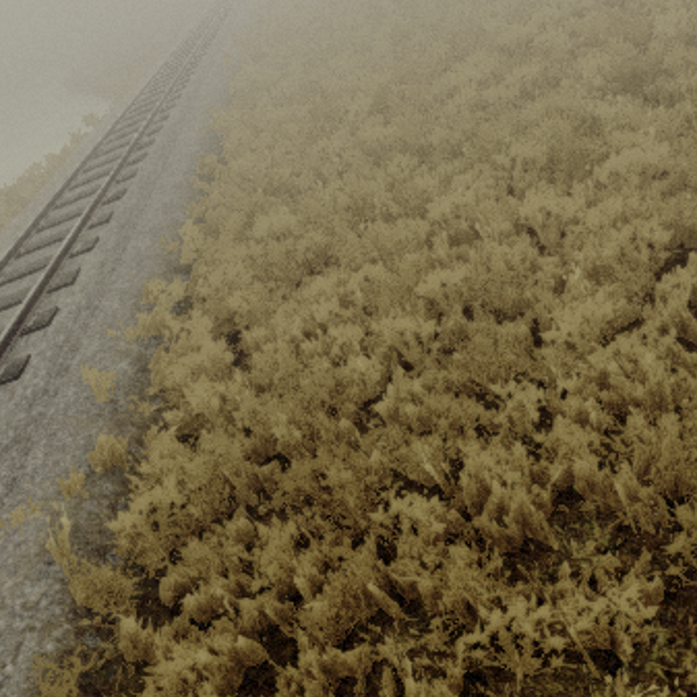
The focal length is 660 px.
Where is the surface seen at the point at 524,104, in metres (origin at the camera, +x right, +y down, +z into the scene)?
(2.47, -3.53, 9.97)

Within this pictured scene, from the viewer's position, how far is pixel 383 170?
962 centimetres

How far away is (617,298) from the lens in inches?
237

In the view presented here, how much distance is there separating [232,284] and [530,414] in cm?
444

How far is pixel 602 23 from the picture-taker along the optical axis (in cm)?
1126

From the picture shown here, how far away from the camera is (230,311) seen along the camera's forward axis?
7.94m

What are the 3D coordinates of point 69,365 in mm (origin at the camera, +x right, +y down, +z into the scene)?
(-3451, 199, 7762)

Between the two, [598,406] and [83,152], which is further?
[83,152]

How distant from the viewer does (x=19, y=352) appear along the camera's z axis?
27.0 ft

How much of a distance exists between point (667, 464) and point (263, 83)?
16.1 metres

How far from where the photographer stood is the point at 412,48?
557 inches

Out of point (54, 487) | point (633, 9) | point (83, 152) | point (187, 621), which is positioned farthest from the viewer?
point (83, 152)

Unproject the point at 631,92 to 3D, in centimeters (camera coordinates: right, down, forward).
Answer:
(380, -352, 965)

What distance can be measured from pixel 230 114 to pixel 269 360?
10524 mm

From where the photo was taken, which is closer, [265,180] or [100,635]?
[100,635]

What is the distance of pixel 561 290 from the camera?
6.70 m

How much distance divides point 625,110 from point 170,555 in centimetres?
764

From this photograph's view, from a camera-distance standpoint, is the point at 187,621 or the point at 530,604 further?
the point at 187,621

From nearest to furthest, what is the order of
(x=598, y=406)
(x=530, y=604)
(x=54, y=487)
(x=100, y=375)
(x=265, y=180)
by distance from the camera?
(x=530, y=604) → (x=598, y=406) → (x=54, y=487) → (x=100, y=375) → (x=265, y=180)

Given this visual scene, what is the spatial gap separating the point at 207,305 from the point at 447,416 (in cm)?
361

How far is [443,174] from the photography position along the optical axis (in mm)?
9380

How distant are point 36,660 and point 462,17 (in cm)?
1482

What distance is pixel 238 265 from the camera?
818 cm
